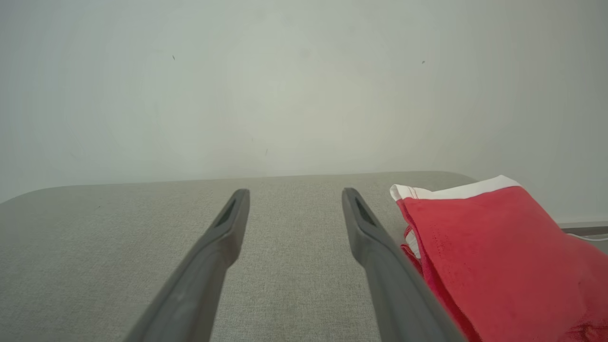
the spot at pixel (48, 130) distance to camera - 60 cm
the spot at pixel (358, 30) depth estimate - 47 cm
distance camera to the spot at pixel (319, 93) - 53 cm
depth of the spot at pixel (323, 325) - 20 cm
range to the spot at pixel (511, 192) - 21 cm
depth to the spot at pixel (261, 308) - 22 cm
